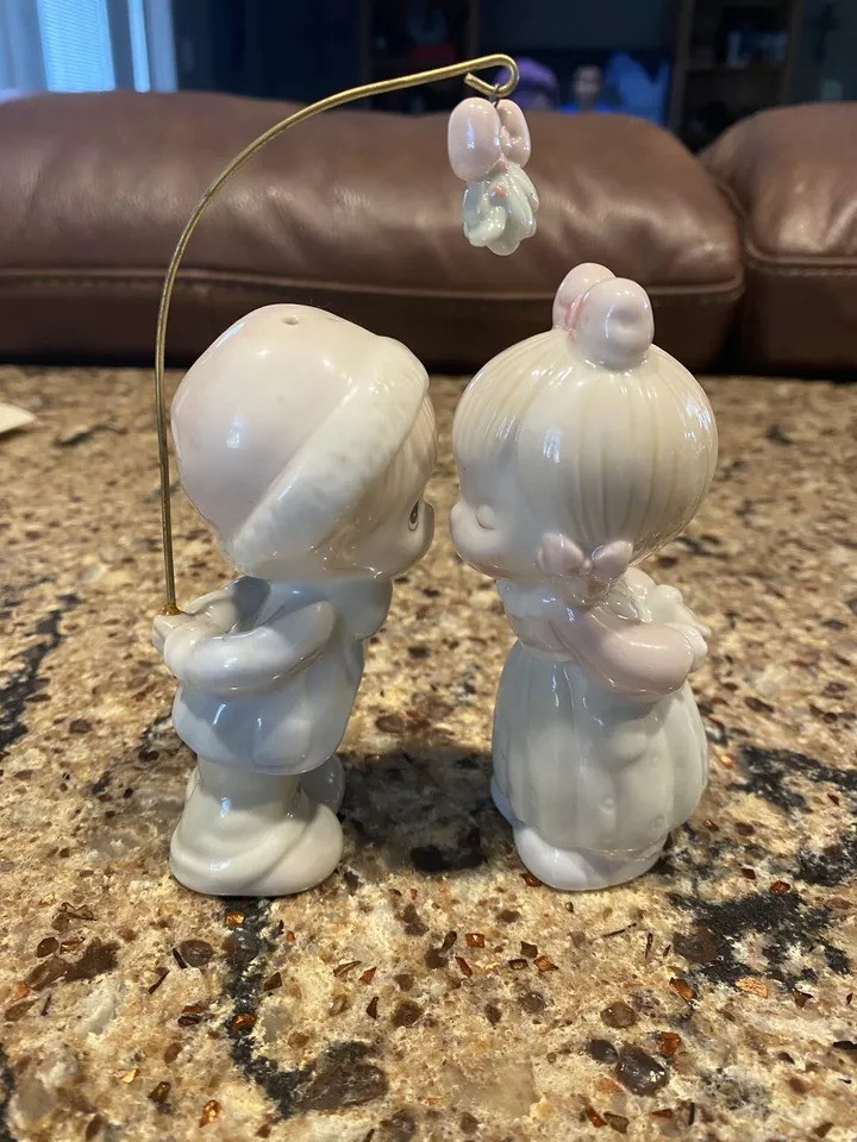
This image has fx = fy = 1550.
> How far is it from the ceramic girl figurine @ [580, 589] over to the gold metal rod @ [217, 187]?
11.4 centimetres
> Tell me the actual length of the ceramic girl figurine @ [580, 589].
12.2 centimetres
> How far into the scene is the ceramic girl figurine @ [580, 589], counting from the camera?
30.2 centimetres
> i need the depth for the gold metal rod @ [217, 187]
32.4 centimetres
